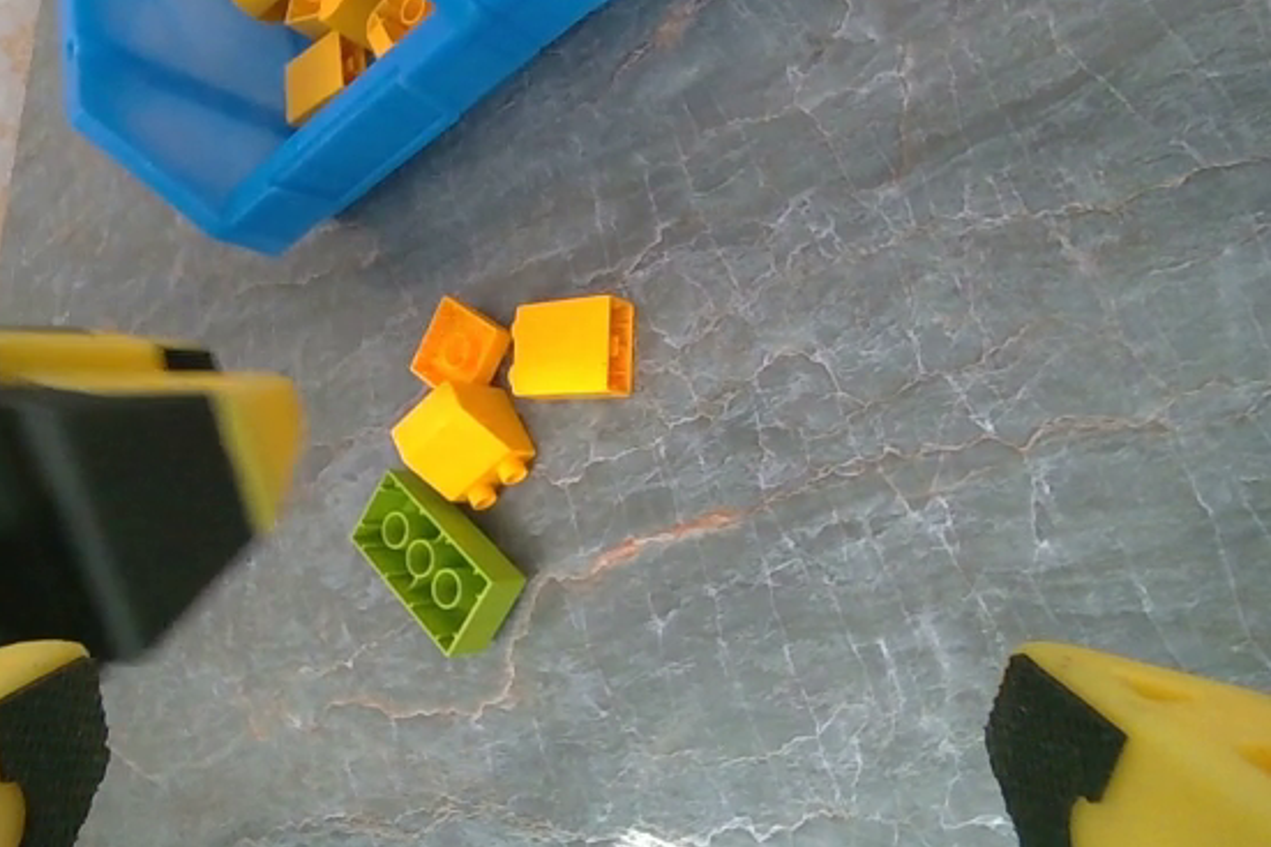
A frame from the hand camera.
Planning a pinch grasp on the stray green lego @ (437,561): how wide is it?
4 cm.

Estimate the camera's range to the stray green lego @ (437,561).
31 cm.

